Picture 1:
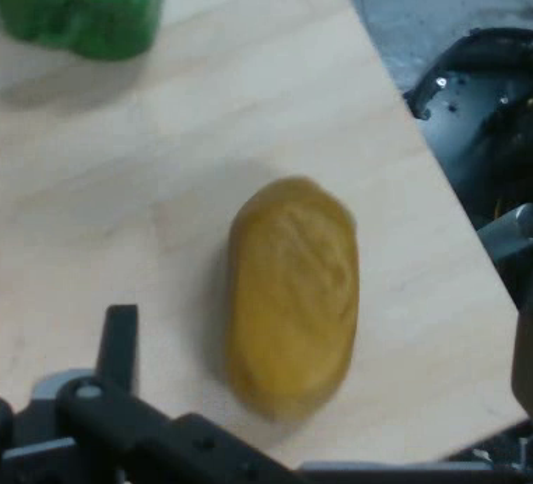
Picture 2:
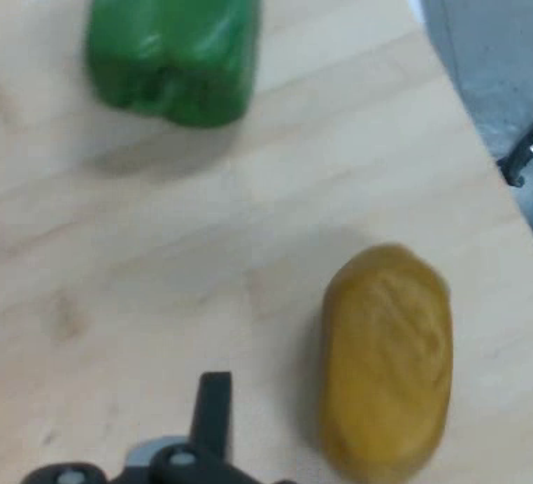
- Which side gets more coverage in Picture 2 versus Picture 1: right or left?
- left
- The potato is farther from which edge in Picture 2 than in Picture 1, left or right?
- left
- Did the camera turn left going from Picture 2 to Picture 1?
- no
